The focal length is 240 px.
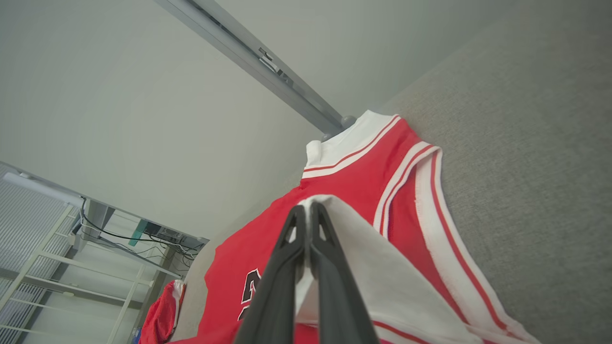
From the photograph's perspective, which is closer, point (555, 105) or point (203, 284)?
point (555, 105)

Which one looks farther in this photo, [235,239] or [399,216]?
[235,239]

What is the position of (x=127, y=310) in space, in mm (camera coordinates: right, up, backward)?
(-1818, -1217, -2355)

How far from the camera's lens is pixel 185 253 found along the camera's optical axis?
2075mm

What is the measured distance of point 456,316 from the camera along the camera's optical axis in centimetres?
12.6

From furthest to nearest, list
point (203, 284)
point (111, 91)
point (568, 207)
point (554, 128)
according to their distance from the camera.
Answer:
point (111, 91), point (203, 284), point (554, 128), point (568, 207)

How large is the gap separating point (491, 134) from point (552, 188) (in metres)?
0.061

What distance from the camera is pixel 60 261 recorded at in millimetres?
2111

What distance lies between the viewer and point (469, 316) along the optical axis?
0.130 meters

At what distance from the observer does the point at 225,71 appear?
1.835 feet

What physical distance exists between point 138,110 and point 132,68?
132mm

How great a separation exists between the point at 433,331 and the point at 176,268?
2.560 meters

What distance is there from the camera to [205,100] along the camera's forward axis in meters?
0.622

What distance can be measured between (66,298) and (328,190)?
3048mm

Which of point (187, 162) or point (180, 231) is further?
point (180, 231)

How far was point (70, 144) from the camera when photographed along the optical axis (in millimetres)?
787

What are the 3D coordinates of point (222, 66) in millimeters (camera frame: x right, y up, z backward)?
(-197, 295, -551)

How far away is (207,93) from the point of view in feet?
1.994

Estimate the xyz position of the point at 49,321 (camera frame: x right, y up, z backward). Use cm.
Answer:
(-226.1, -114.5, -195.2)

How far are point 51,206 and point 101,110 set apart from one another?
239.4cm

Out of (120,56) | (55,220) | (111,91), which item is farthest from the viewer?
(55,220)

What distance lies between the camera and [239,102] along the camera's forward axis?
62.2 cm

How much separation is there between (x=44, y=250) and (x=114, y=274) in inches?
24.12
